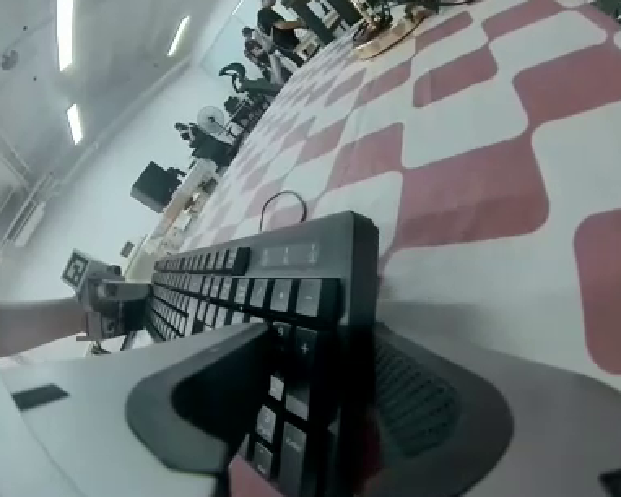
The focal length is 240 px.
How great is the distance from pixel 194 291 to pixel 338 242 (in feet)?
0.424

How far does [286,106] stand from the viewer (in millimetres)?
583

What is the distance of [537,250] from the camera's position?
83 mm

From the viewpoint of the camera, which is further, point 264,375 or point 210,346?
point 264,375

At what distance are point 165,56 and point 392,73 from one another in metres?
7.312

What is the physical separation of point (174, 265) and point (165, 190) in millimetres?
3148

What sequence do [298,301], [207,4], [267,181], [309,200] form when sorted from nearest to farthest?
[298,301], [309,200], [267,181], [207,4]

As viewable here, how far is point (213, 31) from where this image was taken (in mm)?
4170

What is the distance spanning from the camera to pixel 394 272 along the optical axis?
0.134 metres

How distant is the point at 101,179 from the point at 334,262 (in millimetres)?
6420

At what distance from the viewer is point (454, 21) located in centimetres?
19.8

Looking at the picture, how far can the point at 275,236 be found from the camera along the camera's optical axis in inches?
5.20

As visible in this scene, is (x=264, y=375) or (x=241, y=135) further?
(x=241, y=135)

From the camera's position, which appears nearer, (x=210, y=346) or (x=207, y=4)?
(x=210, y=346)

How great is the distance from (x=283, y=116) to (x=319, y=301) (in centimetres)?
56.3

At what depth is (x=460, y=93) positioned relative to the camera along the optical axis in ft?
0.494

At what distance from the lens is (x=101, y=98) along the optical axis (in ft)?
13.067

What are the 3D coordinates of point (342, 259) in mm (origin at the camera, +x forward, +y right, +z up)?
(103, 13, -5)

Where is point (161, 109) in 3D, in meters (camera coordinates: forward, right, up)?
(4.831, -3.636, 3.179)

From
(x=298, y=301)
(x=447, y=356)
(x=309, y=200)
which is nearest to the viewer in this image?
(x=447, y=356)

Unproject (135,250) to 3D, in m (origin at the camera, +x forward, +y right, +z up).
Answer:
(4.677, -3.667, -0.162)

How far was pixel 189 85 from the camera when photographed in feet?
16.695

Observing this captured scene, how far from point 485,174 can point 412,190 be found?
0.155 ft
